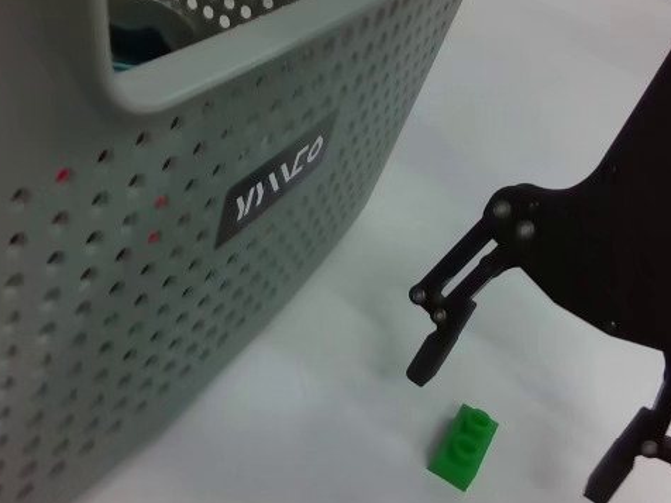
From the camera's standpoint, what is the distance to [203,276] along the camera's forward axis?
229 mm

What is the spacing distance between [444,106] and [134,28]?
19.4cm

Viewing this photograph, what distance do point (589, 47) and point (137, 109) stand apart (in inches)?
22.10

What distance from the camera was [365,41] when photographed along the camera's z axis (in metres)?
0.239

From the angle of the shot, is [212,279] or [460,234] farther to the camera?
[460,234]

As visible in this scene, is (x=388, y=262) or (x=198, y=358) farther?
(x=388, y=262)

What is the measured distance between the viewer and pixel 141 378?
23.1 cm

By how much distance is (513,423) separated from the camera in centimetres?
33.9

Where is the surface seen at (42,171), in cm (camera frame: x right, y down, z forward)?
(-4.9, -1.4, 14.3)

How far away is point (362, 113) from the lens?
0.279 metres

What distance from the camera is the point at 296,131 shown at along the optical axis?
9.04 inches

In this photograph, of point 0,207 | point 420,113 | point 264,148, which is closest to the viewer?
point 0,207

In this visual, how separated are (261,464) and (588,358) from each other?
0.547 ft

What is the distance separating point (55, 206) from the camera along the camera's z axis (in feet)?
0.499

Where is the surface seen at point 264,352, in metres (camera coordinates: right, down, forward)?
(-0.027, 0.039, 0.324)

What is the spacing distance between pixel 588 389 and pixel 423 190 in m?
0.130

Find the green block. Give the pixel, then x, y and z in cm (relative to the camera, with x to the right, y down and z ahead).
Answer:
(464, 445), at (4.6, 7.0, 31.0)

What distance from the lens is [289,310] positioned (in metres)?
0.345
